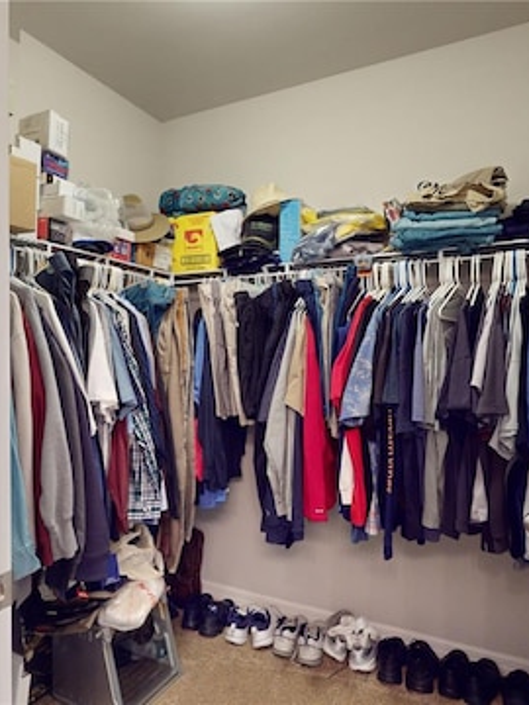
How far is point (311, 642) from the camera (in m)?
2.123
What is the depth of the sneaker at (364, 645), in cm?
209.8
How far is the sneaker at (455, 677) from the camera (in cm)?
195.1
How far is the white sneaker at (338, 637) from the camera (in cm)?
213.5
